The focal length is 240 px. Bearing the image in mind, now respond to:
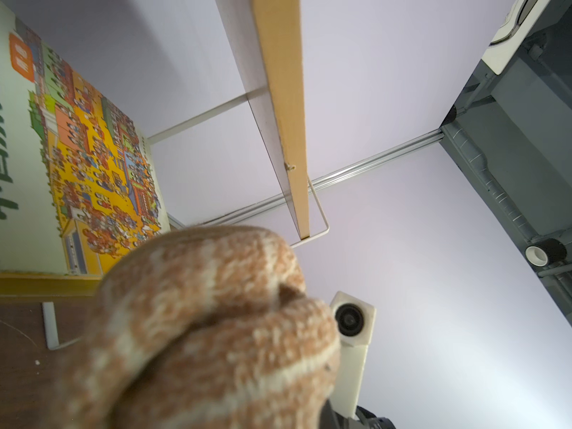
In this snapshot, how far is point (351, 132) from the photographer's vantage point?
75.5cm

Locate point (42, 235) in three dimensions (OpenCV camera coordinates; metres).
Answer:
(-0.144, 0.011, 0.143)

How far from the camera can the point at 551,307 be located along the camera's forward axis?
2.378 ft

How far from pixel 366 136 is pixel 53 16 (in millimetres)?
749

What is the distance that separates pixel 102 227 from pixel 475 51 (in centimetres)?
88.3

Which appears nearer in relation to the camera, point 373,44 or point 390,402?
point 373,44

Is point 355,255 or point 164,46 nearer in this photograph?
point 164,46

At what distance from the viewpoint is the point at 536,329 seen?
0.714 metres

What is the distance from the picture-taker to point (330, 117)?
660 millimetres

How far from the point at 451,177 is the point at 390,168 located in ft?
0.707

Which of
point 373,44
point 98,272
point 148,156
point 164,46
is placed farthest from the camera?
point 373,44

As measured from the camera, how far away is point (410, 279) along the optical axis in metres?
0.779

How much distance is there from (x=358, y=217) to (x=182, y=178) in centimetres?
57.8

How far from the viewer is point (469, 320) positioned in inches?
28.93

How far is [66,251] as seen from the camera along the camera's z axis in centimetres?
15.4

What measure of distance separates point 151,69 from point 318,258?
651 mm

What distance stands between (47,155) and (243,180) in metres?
0.591

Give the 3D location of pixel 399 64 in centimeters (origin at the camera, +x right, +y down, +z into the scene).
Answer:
(27.7, -34.2, 58.1)

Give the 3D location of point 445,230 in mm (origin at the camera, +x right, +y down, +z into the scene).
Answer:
(545, 52, 810)

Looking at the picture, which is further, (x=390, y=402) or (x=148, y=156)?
(x=390, y=402)

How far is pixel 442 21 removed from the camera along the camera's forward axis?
20.36 inches

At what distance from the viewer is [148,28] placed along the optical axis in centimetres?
35.5

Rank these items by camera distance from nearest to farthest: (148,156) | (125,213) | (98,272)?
1. (98,272)
2. (125,213)
3. (148,156)
